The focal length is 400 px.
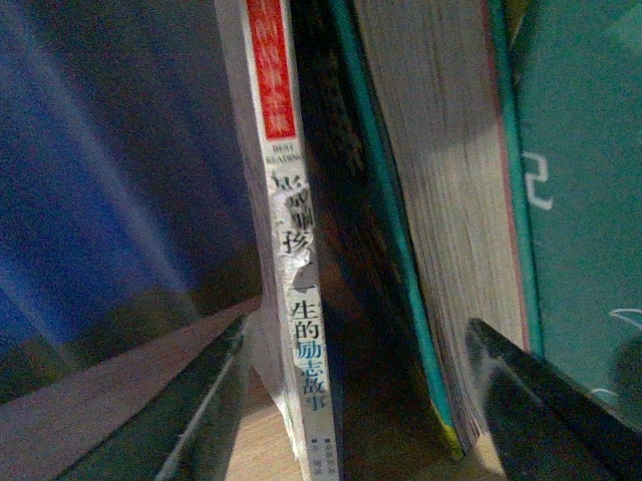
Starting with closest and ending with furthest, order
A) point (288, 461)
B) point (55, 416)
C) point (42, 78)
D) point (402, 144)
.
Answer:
point (402, 144), point (288, 461), point (55, 416), point (42, 78)

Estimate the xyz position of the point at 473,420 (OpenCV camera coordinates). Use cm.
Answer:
(5.8, 6.6, 15.1)

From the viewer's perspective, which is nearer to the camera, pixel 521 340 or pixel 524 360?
pixel 524 360

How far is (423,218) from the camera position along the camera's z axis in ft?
0.376

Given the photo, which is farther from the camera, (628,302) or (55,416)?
(55,416)

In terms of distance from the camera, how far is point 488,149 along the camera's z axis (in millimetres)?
111

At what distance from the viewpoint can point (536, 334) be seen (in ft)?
0.454

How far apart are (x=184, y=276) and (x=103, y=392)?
0.189 meters

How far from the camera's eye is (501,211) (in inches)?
4.72

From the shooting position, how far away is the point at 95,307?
44.9 centimetres

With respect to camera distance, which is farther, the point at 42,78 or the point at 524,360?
the point at 42,78

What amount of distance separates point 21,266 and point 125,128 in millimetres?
180

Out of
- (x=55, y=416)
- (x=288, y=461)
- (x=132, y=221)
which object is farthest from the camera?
(x=132, y=221)

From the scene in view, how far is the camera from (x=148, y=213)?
1.386ft

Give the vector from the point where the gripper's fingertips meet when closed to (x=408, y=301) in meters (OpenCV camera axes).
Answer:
(0.019, -0.004, 0.025)

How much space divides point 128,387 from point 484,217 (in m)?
0.269

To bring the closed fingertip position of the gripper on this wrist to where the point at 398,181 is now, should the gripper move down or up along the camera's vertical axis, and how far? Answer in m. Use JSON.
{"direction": "up", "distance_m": 0.039}

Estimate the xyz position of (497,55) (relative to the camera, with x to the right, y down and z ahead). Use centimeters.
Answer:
(4.4, -4.8, 10.0)

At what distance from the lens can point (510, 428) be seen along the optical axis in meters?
0.083

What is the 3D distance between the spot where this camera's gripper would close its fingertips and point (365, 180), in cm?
4.6

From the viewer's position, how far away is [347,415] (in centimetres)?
19.6

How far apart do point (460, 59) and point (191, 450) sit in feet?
0.345

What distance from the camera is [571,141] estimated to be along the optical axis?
0.093 metres

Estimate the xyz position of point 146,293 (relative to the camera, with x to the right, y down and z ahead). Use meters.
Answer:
(-0.201, 0.054, 0.461)

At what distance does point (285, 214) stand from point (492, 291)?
81 millimetres

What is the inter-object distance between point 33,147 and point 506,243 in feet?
1.379

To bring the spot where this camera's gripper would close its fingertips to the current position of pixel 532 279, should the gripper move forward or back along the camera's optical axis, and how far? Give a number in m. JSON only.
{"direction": "forward", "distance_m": 0.027}
